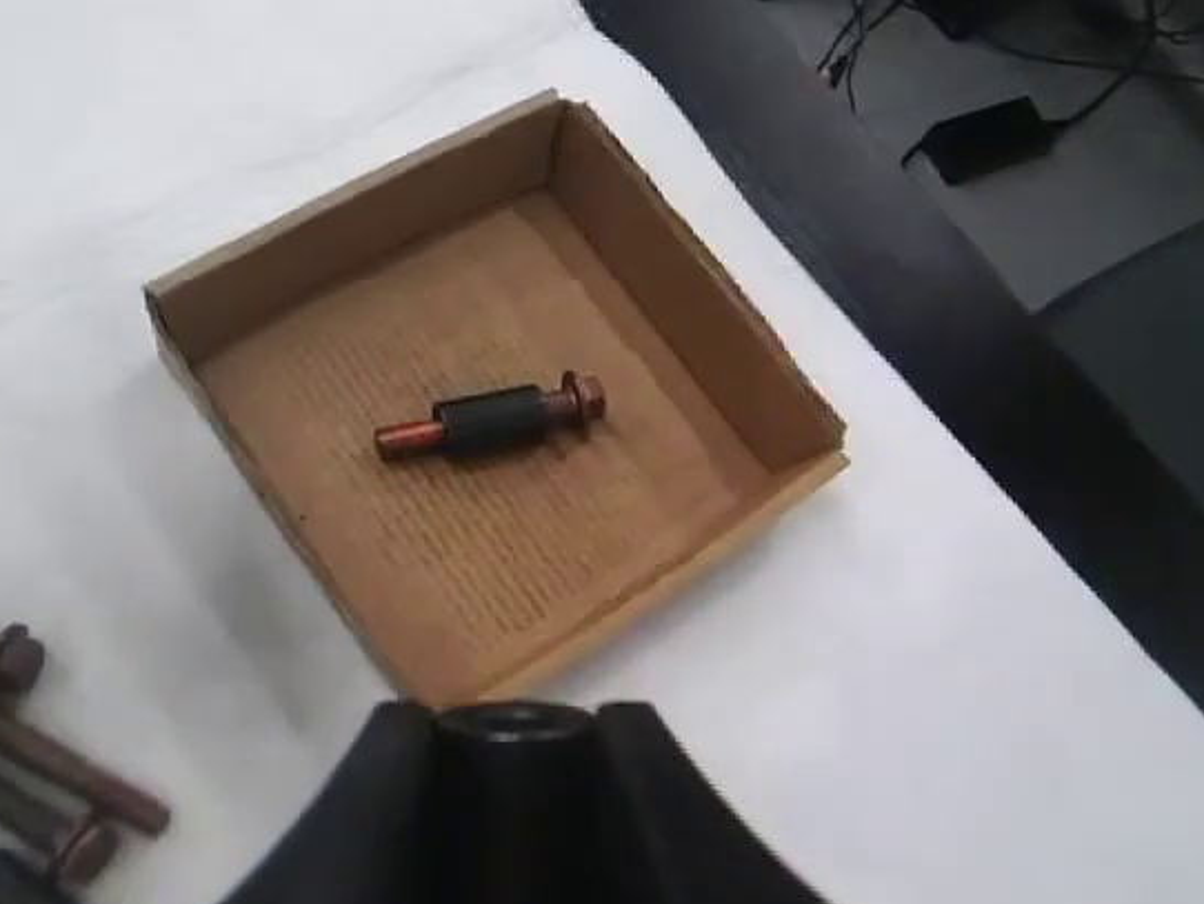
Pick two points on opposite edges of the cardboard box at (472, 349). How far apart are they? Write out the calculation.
Actual span: about 15.4 cm
Edges: (355, 182), (653, 605)
Span in pixels = sqrt((653 - 355)^2 + (605 - 182)^2) = 517 px
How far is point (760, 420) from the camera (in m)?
0.360
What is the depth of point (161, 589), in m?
0.318
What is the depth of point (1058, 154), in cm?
143.7
